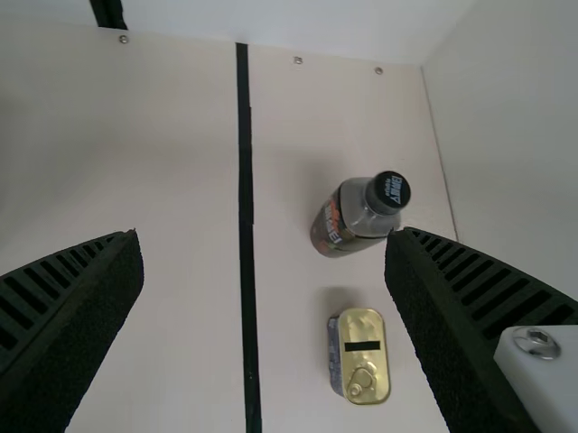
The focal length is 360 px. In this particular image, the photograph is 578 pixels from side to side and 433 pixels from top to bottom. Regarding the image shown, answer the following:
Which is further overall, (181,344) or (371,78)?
(371,78)

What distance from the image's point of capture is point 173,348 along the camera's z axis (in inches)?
15.34

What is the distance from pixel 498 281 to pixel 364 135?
487mm

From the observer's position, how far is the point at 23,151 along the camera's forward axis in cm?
42.0

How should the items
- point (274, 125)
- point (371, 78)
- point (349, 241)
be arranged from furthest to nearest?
point (371, 78) > point (274, 125) > point (349, 241)

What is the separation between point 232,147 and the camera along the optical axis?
48.5 centimetres

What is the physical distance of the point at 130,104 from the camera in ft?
1.546

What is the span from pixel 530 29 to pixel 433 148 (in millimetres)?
197

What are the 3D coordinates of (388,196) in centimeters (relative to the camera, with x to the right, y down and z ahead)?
(9.0, -1.8, 32.3)

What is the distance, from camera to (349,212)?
356 millimetres

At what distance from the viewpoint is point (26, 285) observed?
80 millimetres

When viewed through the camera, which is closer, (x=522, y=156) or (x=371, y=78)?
(x=522, y=156)

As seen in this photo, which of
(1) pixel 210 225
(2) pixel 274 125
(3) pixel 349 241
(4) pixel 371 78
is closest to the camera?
(3) pixel 349 241

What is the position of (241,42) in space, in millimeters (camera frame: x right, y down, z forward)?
(-74, -269, 547)

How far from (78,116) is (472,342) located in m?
0.512

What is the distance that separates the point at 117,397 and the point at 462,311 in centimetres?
39.6

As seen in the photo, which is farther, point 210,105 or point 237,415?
point 210,105

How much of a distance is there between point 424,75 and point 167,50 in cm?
42.5

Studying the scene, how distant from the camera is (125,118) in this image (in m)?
0.463

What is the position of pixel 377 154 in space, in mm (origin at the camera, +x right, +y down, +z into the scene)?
(133, -93, 538)

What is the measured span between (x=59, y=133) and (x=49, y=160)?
38 millimetres

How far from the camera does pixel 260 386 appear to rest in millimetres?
398

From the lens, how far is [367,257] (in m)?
0.480
